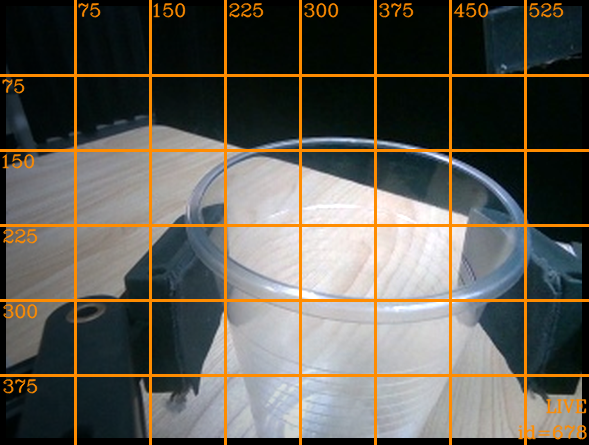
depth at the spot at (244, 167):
0.094 meters
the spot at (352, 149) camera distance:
0.103 meters
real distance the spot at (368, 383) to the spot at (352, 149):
0.059 meters
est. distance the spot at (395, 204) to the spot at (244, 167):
0.041 meters
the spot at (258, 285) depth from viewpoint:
0.061 meters
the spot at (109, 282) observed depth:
0.254 meters
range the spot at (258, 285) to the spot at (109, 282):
0.224 meters
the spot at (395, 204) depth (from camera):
0.104 meters
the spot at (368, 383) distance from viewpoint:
0.068 meters
